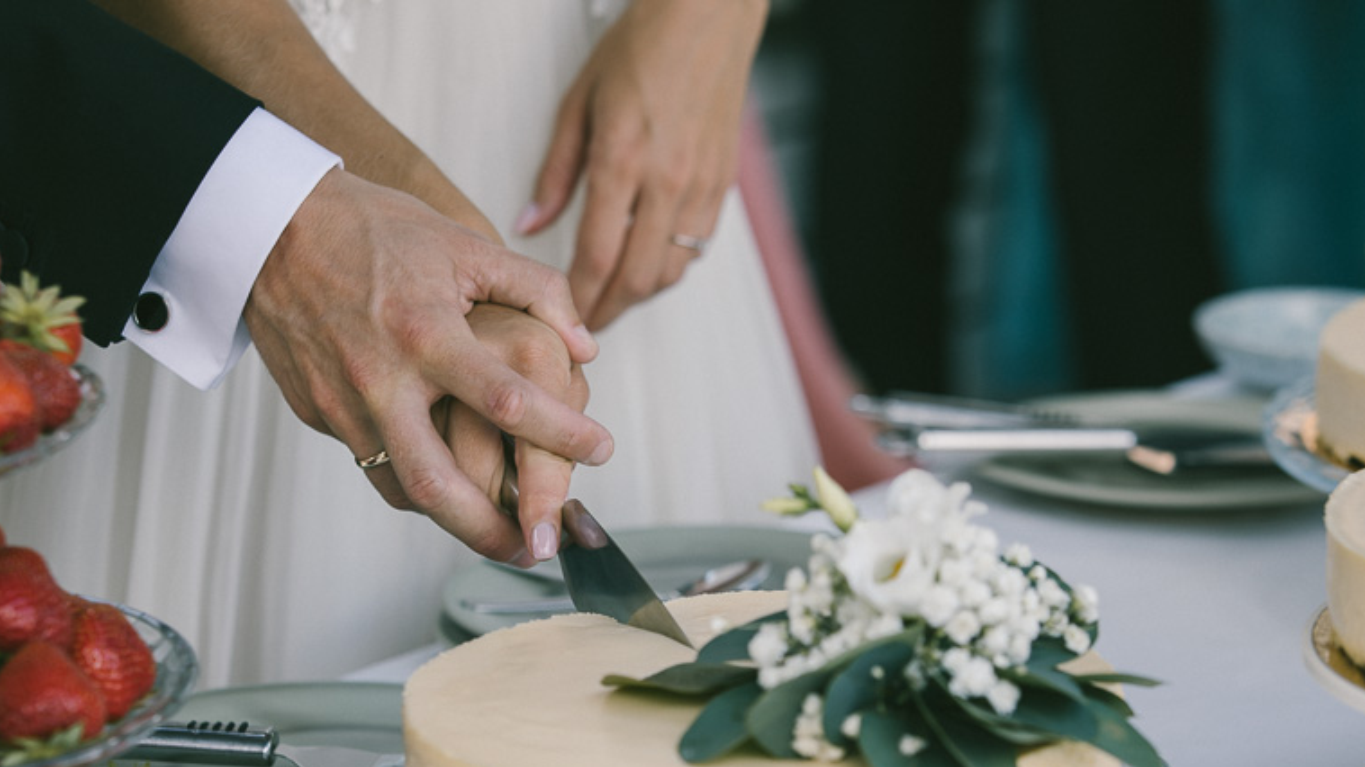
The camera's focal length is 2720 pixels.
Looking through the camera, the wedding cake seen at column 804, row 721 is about 916 millimeters away.
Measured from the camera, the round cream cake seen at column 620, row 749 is 937 millimeters away.
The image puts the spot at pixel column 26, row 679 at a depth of 867 millimeters.
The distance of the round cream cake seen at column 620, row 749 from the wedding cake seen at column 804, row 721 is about 66 millimeters.
